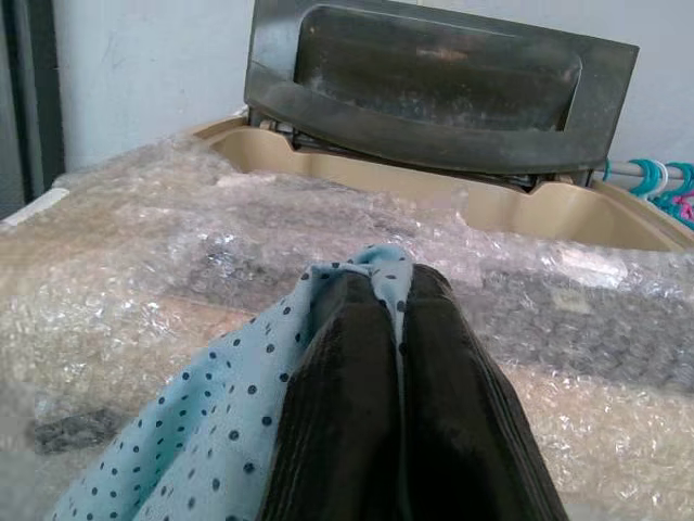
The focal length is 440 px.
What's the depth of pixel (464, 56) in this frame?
approximately 50.9 cm
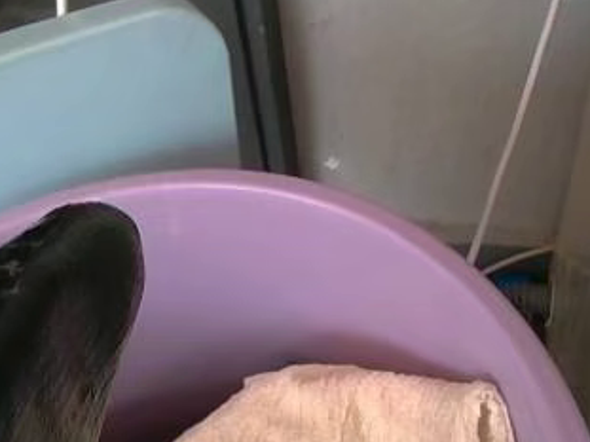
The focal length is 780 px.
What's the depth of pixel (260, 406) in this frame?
approximately 35.6 cm
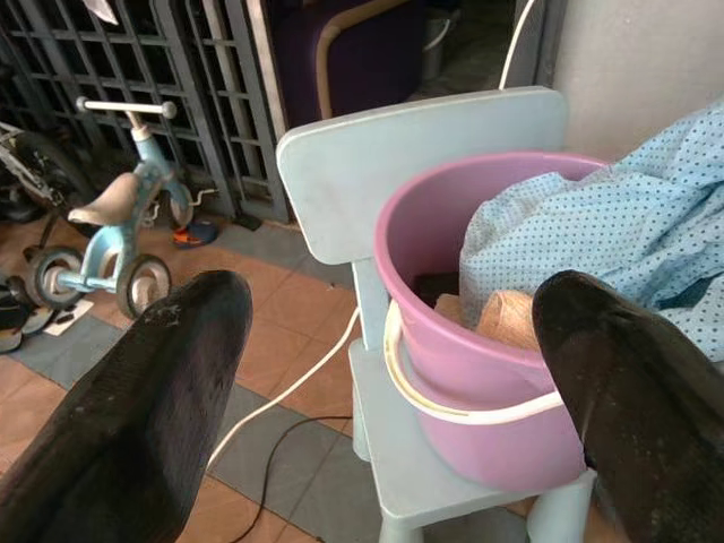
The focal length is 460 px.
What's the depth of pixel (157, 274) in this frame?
approximately 118.3 cm
